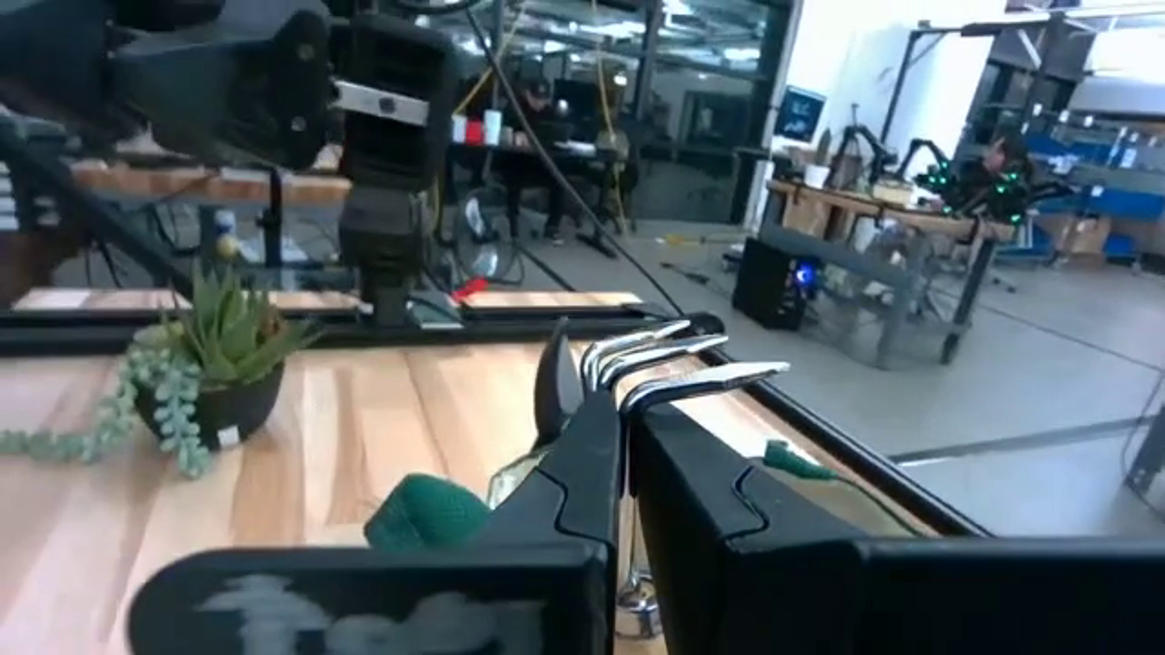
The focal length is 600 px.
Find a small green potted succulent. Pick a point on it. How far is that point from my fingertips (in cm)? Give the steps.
Where the fingertips would meet: pixel (637, 425), depth ≈ 10.9 cm
Small green potted succulent: pixel (201, 373), depth ≈ 39.7 cm
Forward = object depth - fingertip depth = 39.7 - 10.9 = 28.8 cm
Right of the fingertips ≈ -26.5 cm
Down from the fingertips ≈ 1.5 cm
Straight-line distance = √(forward² + right² + down²) = √(28.8² + (-26.5)² + 1.5²) = 39.2 cm
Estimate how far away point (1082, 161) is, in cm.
456.6
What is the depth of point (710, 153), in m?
5.131
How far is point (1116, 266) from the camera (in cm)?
508.8
